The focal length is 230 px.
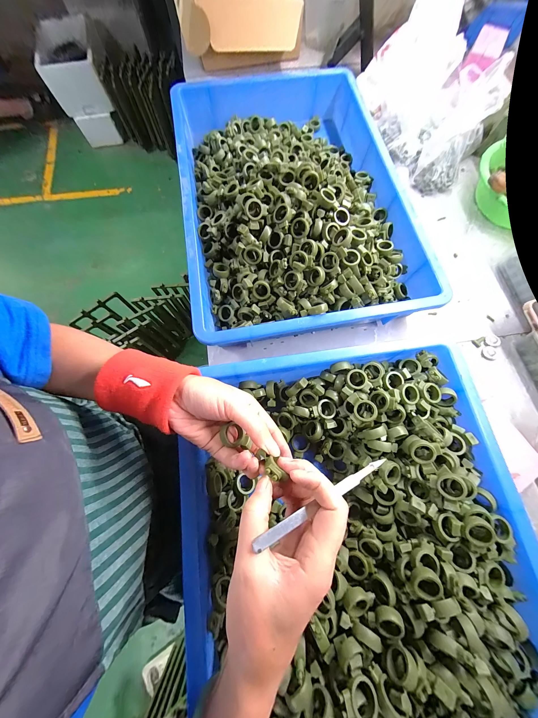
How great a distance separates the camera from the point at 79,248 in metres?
1.390

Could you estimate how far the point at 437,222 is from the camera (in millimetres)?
460

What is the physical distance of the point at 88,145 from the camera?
5.054ft

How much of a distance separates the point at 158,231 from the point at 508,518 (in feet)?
5.762

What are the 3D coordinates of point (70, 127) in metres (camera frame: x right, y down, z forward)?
(-1.322, -1.539, 1.506)

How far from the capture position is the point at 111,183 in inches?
63.84

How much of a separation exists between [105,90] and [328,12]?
1701 millimetres

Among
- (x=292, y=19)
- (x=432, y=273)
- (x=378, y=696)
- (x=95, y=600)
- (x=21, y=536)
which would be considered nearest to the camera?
(x=21, y=536)

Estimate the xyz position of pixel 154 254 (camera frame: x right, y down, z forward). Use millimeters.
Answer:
(-691, -632, 1360)

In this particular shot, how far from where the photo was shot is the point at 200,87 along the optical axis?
1.496 feet

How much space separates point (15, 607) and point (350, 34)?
100.7 cm

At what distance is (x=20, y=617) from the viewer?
0.134 m

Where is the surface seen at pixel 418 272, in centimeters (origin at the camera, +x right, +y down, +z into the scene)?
(24.1, -13.9, 36.2)

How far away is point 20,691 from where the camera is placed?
0.124m

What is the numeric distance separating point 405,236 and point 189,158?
1.356ft

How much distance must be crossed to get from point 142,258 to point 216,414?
4.889 feet

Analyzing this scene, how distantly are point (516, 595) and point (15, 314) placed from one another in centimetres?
61.2

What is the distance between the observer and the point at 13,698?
0.396ft

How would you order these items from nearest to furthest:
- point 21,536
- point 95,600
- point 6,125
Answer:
point 21,536
point 95,600
point 6,125

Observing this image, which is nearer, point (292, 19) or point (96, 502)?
point (96, 502)

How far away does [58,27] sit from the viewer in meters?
1.284

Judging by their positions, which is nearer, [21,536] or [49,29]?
[21,536]

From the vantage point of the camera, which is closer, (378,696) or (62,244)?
(378,696)
